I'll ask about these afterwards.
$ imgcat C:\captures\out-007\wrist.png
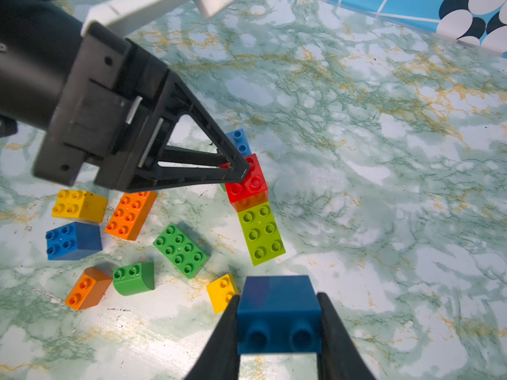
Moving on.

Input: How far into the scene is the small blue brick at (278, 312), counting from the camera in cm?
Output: 8.0 centimetres
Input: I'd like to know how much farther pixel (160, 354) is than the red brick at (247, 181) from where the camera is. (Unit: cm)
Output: 8.6 centimetres
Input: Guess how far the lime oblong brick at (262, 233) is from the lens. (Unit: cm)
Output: 19.4 centimetres
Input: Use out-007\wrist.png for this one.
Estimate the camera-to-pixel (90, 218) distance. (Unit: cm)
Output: 28.7 centimetres
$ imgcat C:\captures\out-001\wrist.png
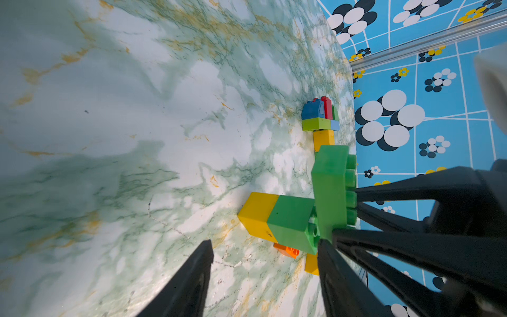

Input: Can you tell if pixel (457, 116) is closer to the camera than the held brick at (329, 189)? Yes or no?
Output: No
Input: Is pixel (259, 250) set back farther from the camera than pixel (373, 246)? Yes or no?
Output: Yes
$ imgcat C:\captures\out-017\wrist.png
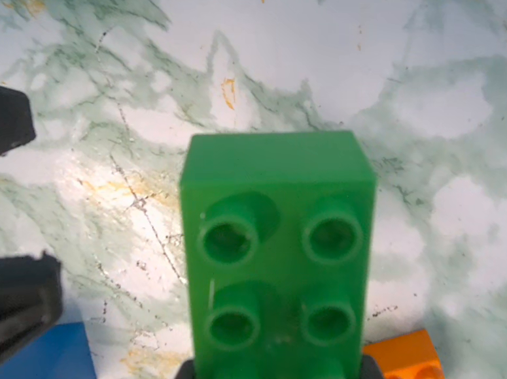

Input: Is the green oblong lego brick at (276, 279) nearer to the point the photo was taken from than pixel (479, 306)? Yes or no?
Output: Yes
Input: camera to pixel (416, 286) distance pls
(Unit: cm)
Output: 20.5 centimetres
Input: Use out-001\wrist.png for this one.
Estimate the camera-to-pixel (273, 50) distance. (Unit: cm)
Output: 25.9 centimetres
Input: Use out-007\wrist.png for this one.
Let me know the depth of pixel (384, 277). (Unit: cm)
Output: 26.7 centimetres
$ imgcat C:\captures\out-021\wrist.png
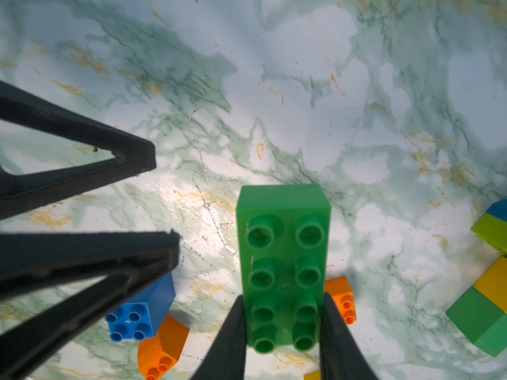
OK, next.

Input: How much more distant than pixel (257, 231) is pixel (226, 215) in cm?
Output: 11.1 centimetres
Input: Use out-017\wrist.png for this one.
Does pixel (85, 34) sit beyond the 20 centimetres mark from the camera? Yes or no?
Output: No
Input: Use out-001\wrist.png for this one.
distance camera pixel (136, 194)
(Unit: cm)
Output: 11.8 centimetres
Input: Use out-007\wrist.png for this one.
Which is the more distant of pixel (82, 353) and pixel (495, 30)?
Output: Pixel (495, 30)
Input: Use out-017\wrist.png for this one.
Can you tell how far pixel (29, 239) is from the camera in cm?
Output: 20.6 centimetres
